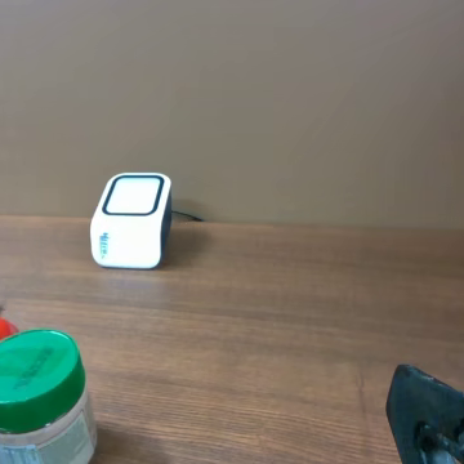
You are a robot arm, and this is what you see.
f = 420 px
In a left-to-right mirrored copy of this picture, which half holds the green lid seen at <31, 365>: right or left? right
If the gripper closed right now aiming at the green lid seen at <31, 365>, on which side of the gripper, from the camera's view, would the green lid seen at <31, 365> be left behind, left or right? left
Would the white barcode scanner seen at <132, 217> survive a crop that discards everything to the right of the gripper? yes
